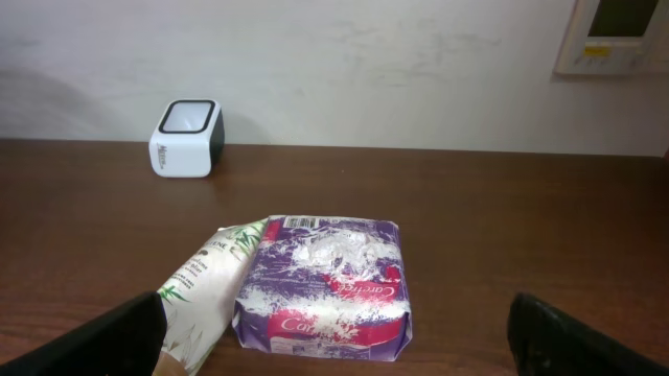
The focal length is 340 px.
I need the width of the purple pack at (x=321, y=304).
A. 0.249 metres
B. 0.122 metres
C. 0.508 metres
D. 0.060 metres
B
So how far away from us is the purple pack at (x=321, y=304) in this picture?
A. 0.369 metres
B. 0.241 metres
B
